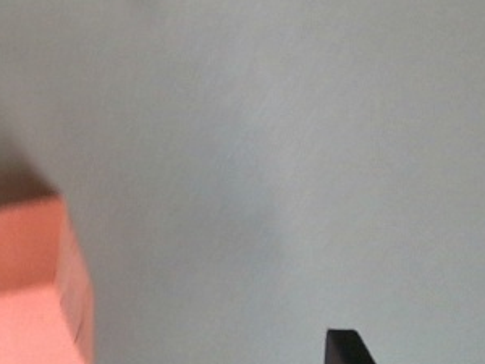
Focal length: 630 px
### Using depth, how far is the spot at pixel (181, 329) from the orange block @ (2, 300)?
13 cm.

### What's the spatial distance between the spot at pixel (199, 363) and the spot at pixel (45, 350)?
13 cm.

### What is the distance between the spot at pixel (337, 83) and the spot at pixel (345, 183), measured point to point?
6 cm.

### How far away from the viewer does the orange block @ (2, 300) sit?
23 cm.

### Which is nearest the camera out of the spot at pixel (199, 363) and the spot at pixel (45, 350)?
The spot at pixel (45, 350).

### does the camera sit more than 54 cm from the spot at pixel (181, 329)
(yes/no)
No.

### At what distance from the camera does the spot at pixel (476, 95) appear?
30 cm.

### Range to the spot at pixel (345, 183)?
31 cm.

